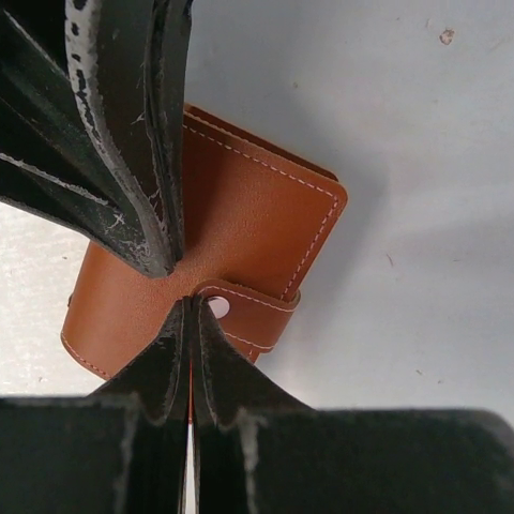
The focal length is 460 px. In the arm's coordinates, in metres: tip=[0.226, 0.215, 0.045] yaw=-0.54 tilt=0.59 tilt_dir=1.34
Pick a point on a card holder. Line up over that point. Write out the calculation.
Card holder: pixel (266, 202)
Going straight down, the gripper lands at: (209, 270)
Error right in the picture ≈ 0.022 m
Error up in the picture ≈ 0.034 m
Picture right, in the arm's axes = (cos(yaw), sin(yaw)) = (cos(-0.54), sin(-0.54)) = (0.858, -0.514)
Picture up, in the arm's axes = (-sin(yaw), cos(yaw)) = (0.514, 0.858)
Move = error right × picture right + error up × picture up = 0.022 × (0.858, -0.514) + 0.034 × (0.514, 0.858) = (0.036, 0.018) m
Target = tip + move = (0.226, 0.215) + (0.036, 0.018) = (0.262, 0.233) m
Length of the move = √(0.036² + 0.018²) = 0.040 m
Lined up already (within 0.02 m)? 0.040 ≥ 0.02, so no
